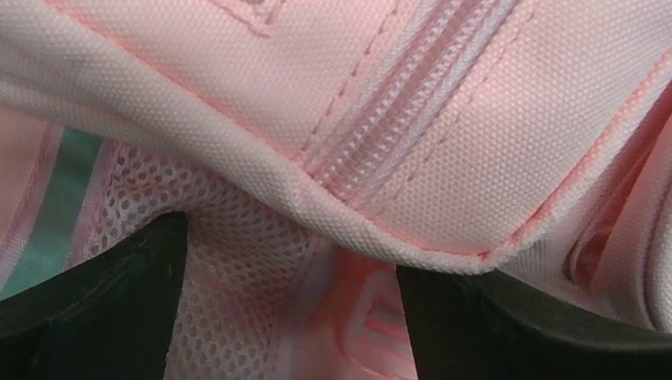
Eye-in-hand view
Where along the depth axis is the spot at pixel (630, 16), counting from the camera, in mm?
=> The spot at pixel (630, 16) sits about 98 mm away.
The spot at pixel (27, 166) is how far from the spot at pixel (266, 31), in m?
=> Roughly 0.074 m.
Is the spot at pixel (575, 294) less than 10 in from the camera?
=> Yes
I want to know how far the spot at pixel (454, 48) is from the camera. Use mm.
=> Roughly 94 mm.
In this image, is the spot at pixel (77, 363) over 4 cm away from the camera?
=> Yes
